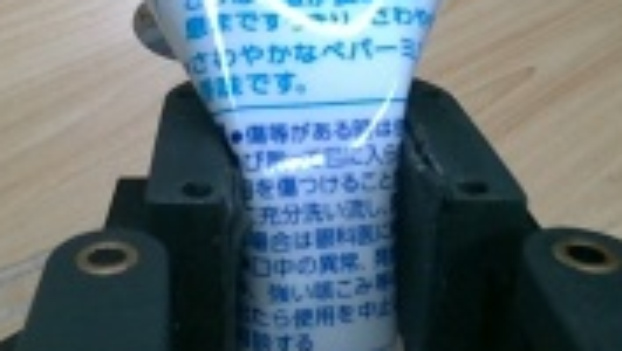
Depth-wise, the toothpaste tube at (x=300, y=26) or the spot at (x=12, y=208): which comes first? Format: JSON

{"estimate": "toothpaste tube at (x=300, y=26)"}

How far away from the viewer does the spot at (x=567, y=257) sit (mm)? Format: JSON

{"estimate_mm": 75}

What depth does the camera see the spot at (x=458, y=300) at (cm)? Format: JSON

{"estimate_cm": 8.3}

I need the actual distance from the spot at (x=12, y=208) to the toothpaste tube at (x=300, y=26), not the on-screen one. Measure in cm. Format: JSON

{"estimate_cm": 18.6}

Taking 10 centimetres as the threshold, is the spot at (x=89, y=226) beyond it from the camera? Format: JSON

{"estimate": true}

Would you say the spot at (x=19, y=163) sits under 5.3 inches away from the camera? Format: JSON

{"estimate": false}

